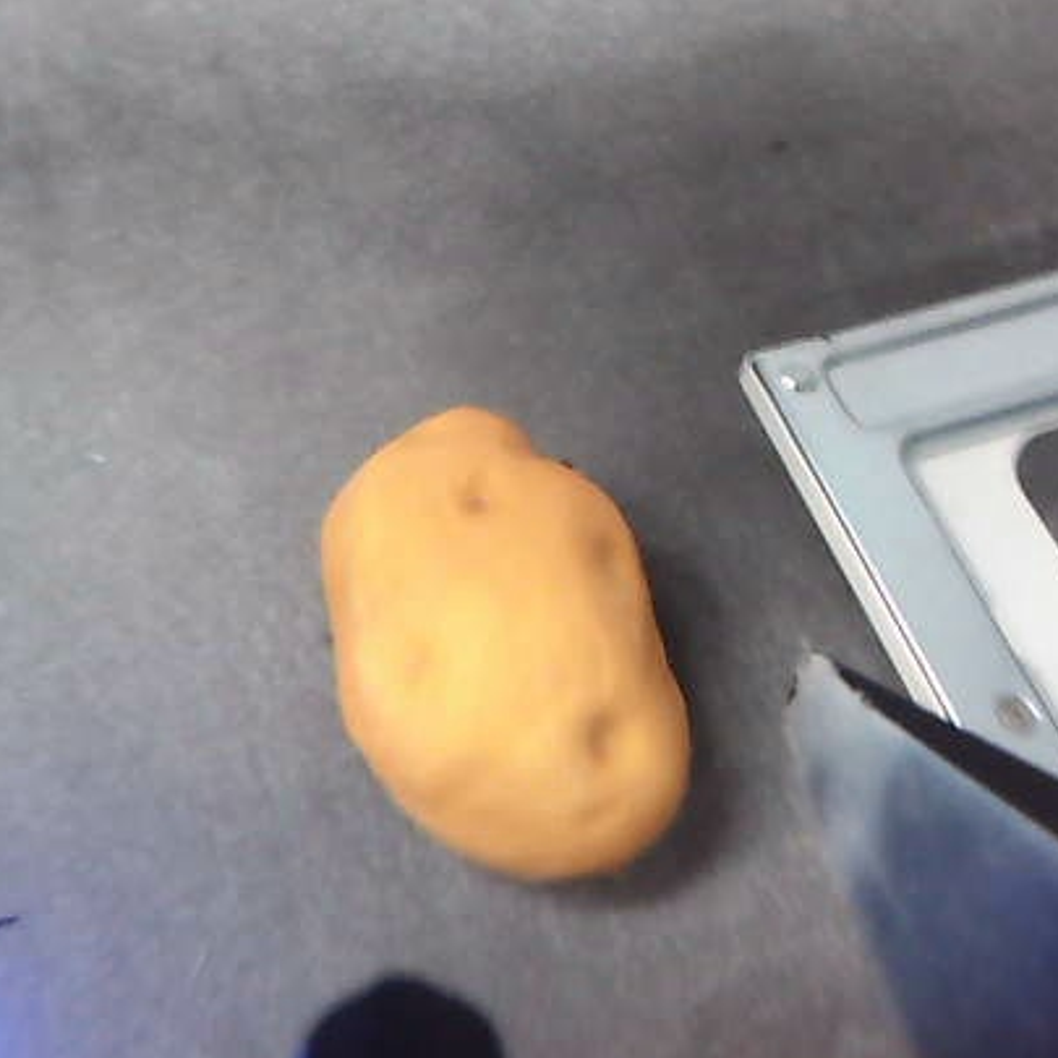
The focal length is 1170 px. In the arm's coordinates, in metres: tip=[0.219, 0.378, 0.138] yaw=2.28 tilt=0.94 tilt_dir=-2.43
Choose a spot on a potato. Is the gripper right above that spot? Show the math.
Potato: pixel (510, 701)
Spot straight below the gripper: (375, 907)
Gap right in the image ≈ 0.023 m
Gap up in the image ≈ 0.022 m
Image right, in the arm's axes = (cos(yaw), sin(yaw)) = (cos(2.28), sin(2.28)) = (-0.651, 0.759)
Image up, in the arm's axes = (-sin(yaw), cos(yaw)) = (-0.759, -0.651)
Move = gap right × image right + gap up × image up = 0.023 × (-0.651, 0.759) + 0.022 × (-0.759, -0.651) = (-0.032, 0.003) m
Goal = tip + move = (0.219, 0.378) + (-0.032, 0.003) = (0.187, 0.381) m
Distance to move = √((-0.032)² + 0.003²) = 0.032 m
Lined up (within 0.02 m)? 0.032 ≥ 0.02, so no
